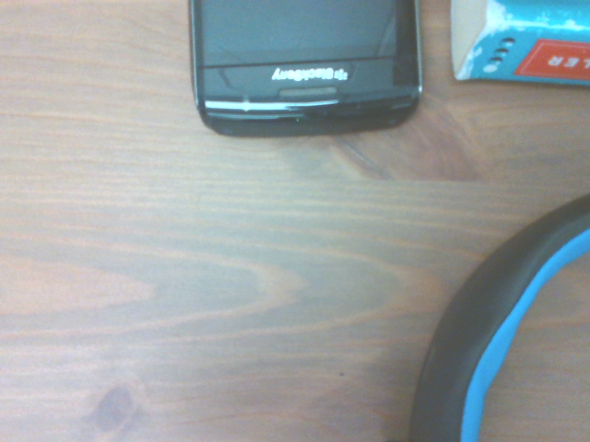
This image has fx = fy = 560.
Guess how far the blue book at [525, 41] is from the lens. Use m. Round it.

0.13 metres

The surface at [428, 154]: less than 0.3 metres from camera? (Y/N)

Y

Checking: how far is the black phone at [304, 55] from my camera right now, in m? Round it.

0.14 metres

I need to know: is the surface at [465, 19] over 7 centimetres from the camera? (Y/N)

Y

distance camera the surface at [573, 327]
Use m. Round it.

0.15 metres

